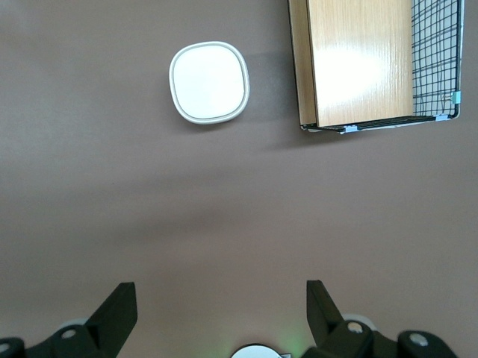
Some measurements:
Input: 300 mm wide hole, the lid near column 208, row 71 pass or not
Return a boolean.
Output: True
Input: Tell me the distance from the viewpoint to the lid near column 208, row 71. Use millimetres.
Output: 477
